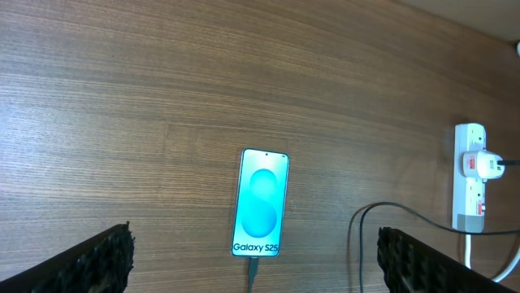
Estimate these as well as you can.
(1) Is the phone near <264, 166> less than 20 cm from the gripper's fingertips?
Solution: no
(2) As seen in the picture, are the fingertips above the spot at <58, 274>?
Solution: yes
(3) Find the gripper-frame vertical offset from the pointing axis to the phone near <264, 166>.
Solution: down by 11.6 cm
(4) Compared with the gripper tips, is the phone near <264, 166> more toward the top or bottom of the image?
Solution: top
